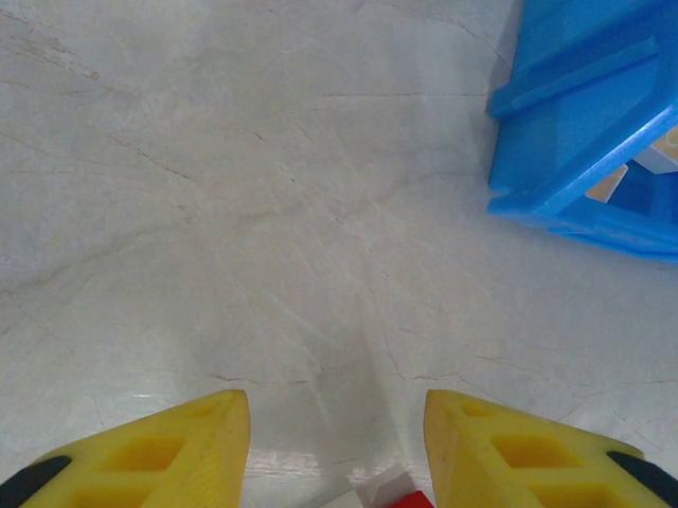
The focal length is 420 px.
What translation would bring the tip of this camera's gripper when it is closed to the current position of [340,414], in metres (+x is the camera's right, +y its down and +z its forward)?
(0.003, 0.052, 0.136)

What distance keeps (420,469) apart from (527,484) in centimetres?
21.1

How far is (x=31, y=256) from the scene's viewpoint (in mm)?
184

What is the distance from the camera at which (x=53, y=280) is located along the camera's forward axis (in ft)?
0.614

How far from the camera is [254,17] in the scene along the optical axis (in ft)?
0.670

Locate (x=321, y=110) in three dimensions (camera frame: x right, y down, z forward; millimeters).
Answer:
(-6, -75, 216)

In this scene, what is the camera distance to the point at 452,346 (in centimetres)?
24.5

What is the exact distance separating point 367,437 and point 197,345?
0.108m

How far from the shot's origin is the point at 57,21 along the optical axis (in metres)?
0.182

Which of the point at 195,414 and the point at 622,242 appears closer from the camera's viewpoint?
the point at 195,414

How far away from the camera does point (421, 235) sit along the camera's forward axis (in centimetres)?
23.5

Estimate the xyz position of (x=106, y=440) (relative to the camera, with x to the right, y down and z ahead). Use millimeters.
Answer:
(-38, 31, 68)

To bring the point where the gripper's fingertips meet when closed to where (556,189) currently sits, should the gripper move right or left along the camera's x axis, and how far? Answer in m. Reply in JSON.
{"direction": "right", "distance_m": 0.094}

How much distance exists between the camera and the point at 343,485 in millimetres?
231

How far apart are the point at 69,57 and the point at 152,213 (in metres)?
0.077

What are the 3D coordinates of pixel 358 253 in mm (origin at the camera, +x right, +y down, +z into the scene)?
(14, -1, 226)

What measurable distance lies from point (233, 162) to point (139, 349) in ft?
0.333

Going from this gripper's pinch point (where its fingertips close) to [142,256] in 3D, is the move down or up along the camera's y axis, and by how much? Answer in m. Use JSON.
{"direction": "up", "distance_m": 0.035}

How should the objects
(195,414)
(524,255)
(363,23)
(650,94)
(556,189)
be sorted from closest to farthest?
(195,414), (650,94), (556,189), (363,23), (524,255)

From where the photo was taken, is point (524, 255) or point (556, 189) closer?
point (556, 189)

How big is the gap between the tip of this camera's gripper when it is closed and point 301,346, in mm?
129

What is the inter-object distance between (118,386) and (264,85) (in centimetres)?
16.3

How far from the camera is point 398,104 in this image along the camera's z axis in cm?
22.7

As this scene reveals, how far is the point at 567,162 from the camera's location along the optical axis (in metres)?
0.175

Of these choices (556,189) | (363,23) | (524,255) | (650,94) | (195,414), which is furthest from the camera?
(524,255)

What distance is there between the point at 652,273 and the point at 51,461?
0.344 m
